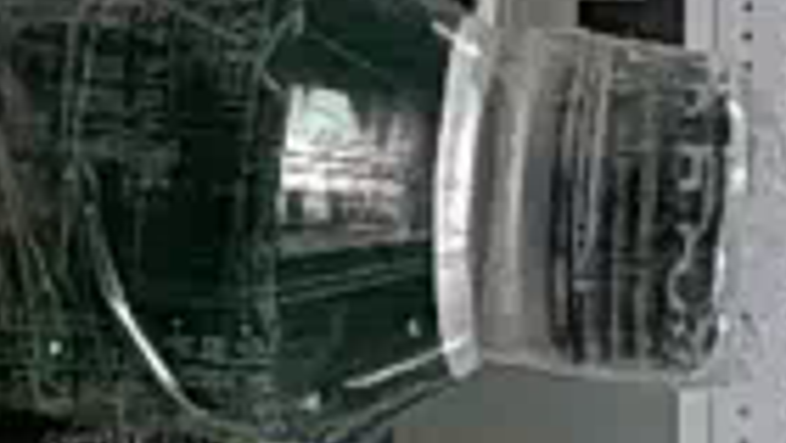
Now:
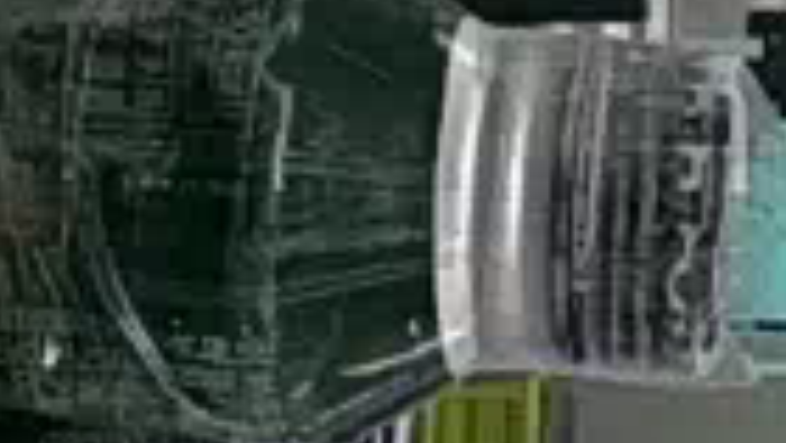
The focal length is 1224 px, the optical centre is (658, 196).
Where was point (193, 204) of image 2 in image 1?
moved
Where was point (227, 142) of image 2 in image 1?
moved
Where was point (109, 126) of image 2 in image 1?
moved
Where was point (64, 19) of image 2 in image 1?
on the gripper
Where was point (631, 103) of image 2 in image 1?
moved
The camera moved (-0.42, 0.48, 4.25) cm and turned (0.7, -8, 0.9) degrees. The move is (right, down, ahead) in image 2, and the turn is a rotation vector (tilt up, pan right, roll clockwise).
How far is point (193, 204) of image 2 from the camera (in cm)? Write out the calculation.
Same point in image 1: it moved, so can't triangulate
Estimated depth ≈ 11.0 cm
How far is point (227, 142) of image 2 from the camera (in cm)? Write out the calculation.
Same point in image 1: it moved, so can't triangulate
Estimated depth ≈ 10.9 cm
